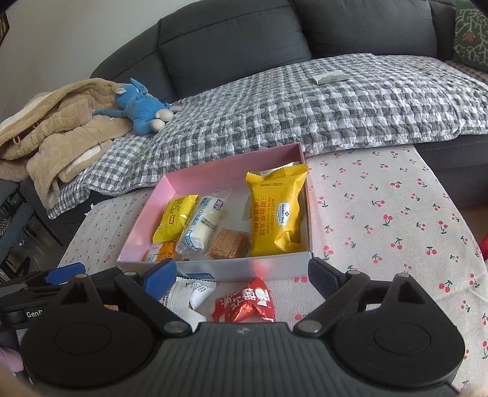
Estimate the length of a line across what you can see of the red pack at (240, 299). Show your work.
Physical span: about 5.5 cm
Edge pixels: (215, 300), (271, 299)
Span in pixels = sqrt((271 - 215)^2 + (300 - 299)^2) = 56 px
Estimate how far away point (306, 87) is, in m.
0.413
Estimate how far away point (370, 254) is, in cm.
21.0
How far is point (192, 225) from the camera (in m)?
0.294
